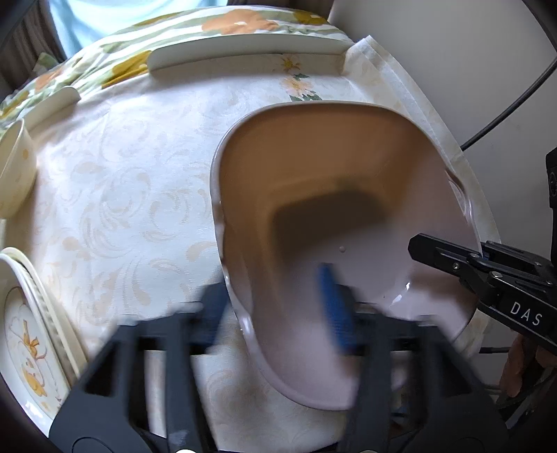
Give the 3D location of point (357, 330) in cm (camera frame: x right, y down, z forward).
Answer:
(3.0, 4.4, 7.0)

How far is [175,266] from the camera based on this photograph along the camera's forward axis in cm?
12.5

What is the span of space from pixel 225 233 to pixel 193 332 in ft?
0.137

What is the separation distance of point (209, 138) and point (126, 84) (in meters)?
0.155

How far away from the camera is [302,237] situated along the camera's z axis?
0.489 ft

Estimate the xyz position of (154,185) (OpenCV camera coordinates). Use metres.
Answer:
(-0.095, -0.024, 0.142)

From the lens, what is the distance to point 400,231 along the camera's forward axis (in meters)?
0.156

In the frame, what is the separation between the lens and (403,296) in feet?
0.453

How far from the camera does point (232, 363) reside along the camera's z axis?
110mm

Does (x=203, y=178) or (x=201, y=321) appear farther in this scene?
(x=203, y=178)

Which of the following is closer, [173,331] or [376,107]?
[173,331]

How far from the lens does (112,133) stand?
0.148m

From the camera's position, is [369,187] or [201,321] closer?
[201,321]

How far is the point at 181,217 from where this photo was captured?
0.137 metres

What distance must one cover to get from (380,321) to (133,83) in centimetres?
30.5

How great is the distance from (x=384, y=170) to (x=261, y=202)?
105 millimetres

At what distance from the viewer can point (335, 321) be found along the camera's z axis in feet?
0.254

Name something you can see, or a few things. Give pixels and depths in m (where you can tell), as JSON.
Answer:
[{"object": "cup", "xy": [14, 167]}, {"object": "cloth", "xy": [122, 195], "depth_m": 0.134}, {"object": "flat plate", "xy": [26, 343]}]
